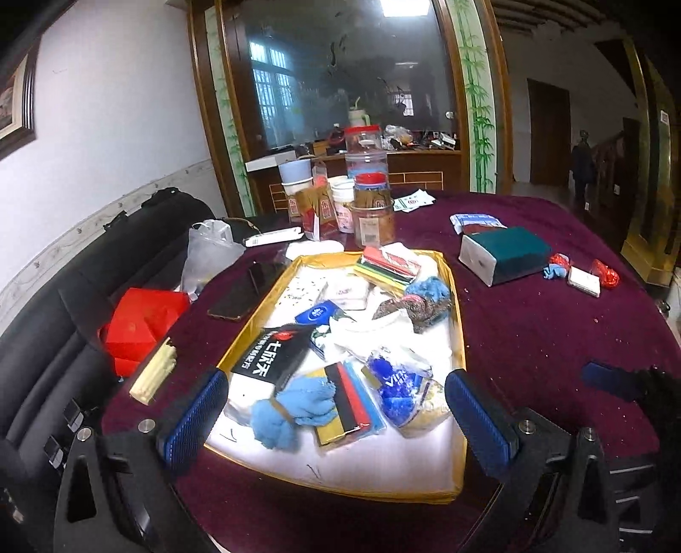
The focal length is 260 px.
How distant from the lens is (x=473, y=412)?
79 mm

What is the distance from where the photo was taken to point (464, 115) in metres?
0.944

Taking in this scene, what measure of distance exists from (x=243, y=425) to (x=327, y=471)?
0.094 metres

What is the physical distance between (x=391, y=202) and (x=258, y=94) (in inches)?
59.60

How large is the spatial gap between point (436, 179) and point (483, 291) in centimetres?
105.2

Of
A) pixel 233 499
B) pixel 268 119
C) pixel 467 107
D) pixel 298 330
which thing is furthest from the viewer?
pixel 268 119

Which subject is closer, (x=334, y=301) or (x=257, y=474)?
(x=257, y=474)

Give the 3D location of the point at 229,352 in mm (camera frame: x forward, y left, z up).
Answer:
(256, 113, -62)

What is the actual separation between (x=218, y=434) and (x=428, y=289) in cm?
27.6

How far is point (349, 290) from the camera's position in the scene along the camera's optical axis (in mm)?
337

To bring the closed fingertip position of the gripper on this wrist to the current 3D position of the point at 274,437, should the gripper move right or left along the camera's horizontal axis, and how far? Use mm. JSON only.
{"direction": "left", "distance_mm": 47}

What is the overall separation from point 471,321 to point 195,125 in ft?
6.253

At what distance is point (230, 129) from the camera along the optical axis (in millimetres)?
1343

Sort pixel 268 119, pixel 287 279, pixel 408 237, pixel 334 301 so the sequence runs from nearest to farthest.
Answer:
pixel 334 301
pixel 287 279
pixel 408 237
pixel 268 119

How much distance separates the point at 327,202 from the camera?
0.508m

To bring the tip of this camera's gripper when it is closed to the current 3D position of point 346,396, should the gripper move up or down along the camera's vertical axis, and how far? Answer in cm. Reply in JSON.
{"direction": "down", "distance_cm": 5.5}

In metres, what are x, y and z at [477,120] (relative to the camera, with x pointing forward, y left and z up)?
(1.024, -0.758, 0.926)

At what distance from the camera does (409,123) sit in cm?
115.6

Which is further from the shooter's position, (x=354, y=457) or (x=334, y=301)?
(x=334, y=301)

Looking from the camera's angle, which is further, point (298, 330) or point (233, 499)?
point (298, 330)

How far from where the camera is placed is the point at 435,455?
0.169m

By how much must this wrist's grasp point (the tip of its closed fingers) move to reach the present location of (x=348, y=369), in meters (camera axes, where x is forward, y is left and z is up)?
(0.112, -0.012, -0.038)

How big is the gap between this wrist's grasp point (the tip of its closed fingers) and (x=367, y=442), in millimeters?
110

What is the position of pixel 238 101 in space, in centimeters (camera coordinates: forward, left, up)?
(115.4, 57.2, 112.8)

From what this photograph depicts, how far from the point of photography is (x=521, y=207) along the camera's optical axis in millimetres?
584

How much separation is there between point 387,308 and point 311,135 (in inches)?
58.51

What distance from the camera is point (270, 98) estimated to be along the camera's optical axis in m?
1.286
